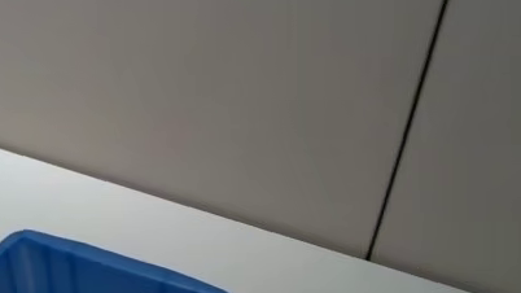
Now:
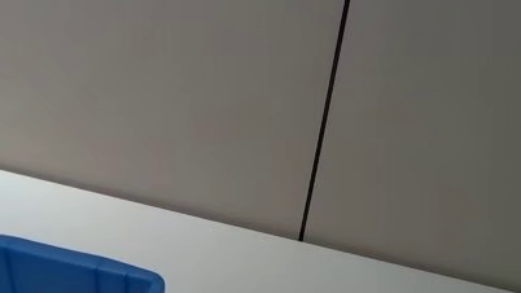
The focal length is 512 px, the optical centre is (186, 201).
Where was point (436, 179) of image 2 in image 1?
out of view
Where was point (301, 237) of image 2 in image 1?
[368, 257]
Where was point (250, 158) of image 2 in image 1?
[321, 172]
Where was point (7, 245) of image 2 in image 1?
[72, 251]
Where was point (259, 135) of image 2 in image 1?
[333, 148]
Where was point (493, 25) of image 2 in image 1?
out of view
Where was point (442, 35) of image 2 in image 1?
out of view
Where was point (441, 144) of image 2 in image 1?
out of view
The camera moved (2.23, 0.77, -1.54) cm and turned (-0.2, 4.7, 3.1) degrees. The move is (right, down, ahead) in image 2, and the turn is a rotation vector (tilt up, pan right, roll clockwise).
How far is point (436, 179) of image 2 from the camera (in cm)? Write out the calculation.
Same point in image 1: out of view, so can't triangulate
Depth ≈ 45.1 cm
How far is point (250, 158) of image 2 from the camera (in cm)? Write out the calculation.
Same point in image 1: (321, 172)
Lens distortion: small
Corrected for the turn = (321, 172) rotated by (0.2, -4.7, -3.1) degrees = (275, 165)
Parallax in x = 275 − 250 = 25 px
Pixels from centre = 275 − 186 = 89 px
Depth = (focal length × move right − pixels from centre × move ahead) / parallax = (512 × 2.23 − 89 × (-1.54)) / 25 = (1141.76 − (-137.06)) / 25 = 1278.82 / 25 = 51.2 cm
